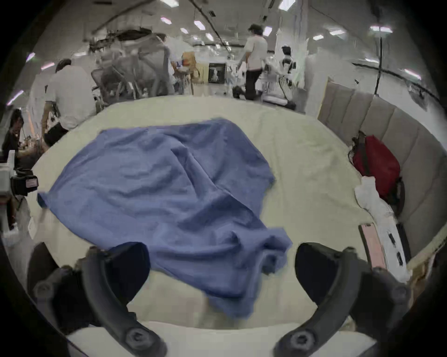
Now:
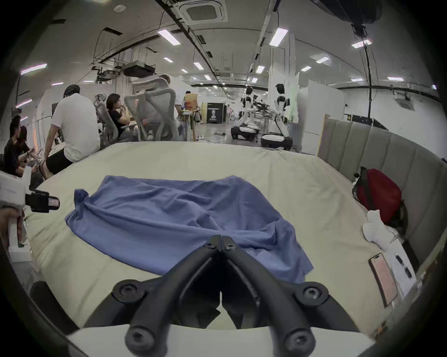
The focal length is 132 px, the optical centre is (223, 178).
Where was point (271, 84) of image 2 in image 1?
[278, 46]
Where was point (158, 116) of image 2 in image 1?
[152, 74]
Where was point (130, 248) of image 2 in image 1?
[109, 182]
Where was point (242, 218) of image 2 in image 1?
[219, 153]
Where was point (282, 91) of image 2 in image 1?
[288, 53]
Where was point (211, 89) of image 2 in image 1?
[213, 49]
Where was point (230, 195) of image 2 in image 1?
[211, 133]
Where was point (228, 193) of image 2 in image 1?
[208, 131]
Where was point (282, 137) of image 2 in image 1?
[285, 101]
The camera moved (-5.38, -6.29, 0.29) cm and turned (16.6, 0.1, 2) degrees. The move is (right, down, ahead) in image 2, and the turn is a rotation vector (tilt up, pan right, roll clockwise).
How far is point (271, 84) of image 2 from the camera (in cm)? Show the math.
Same point in image 1: (278, 46)
Lens distortion: too large to triangulate
Depth ~ 434.7 cm
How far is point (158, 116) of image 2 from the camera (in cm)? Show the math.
Same point in image 1: (152, 74)
Lens distortion: too large to triangulate
Depth ~ 100.6 cm
